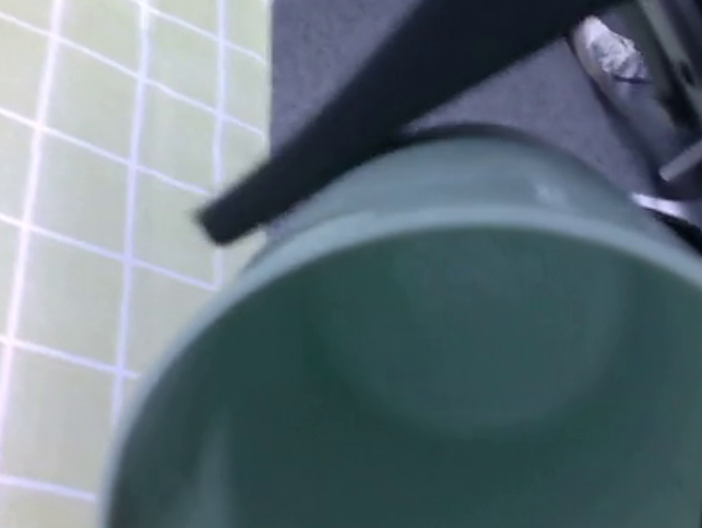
Tell me which of the spot at pixel (88, 341) and the spot at pixel (56, 16) is more distant from the lens.
Answer: The spot at pixel (56, 16)
What is the distance between the spot at pixel (50, 45) and the spot at pixel (32, 468), measured point to point, in m?
Answer: 0.181 m
How far back from the lens is the spot at pixel (32, 468), in m?
Answer: 0.364 m
What's the depth to the spot at pixel (139, 311), in m?
Answer: 0.418 m
depth of the spot at pixel (84, 241)
(in m)
Answer: 0.417 m
Looking at this photo, what's the depth of the spot at pixel (50, 45), in m?
Answer: 0.451 m
At what distance from the camera does the spot at pixel (129, 95) appear, in m?
Answer: 0.464 m
